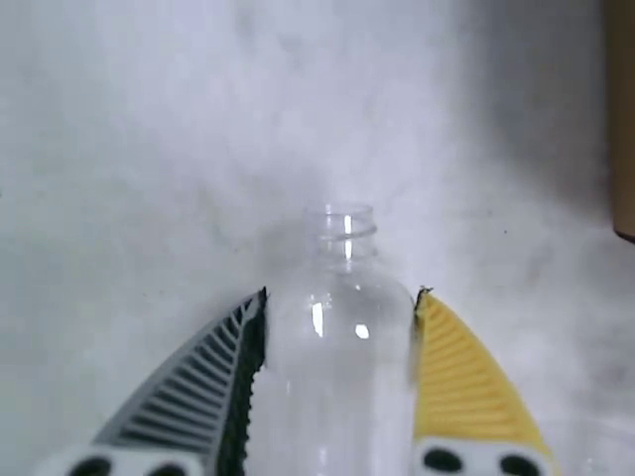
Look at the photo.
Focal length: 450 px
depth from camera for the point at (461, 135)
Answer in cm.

Around 12.8 centimetres

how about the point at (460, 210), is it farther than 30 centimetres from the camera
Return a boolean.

False

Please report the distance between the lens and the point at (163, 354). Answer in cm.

Around 15.0 centimetres

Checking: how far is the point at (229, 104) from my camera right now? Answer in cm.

Around 13.0 centimetres

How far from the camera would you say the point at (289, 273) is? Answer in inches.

Around 5.5 inches

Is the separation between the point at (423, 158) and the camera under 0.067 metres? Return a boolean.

False

